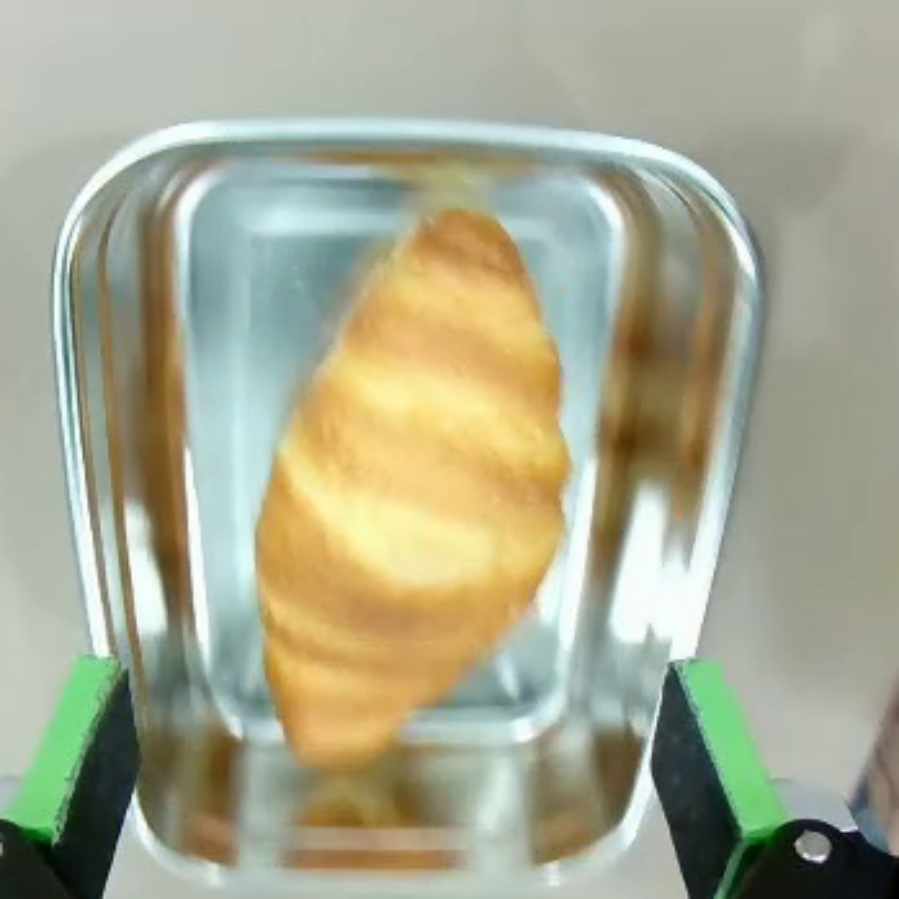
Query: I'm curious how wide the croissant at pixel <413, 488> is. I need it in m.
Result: 0.063
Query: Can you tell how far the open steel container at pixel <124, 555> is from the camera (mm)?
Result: 192
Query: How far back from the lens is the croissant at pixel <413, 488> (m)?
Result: 0.182
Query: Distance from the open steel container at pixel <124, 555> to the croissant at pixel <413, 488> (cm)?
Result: 6.4
